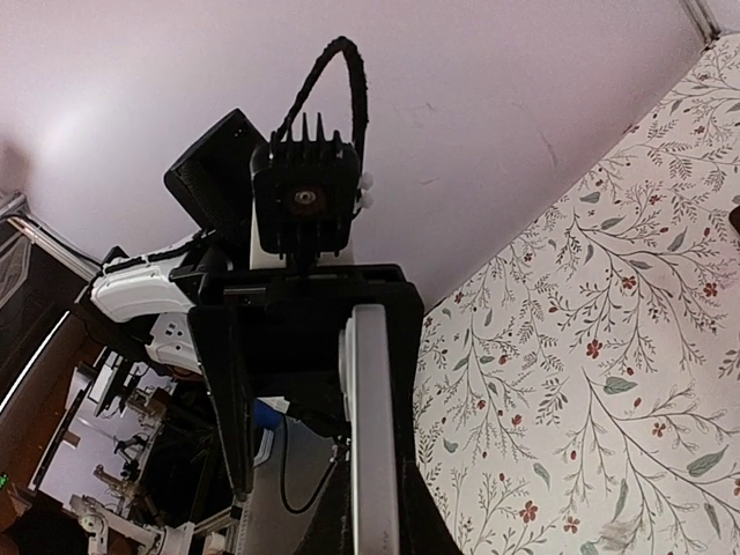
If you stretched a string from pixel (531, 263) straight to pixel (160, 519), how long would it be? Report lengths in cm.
~344.8 cm
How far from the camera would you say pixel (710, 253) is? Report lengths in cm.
~26.5 cm
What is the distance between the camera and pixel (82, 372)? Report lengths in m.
~2.961 m
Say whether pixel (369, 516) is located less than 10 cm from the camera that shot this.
yes
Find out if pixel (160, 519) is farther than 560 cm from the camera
no
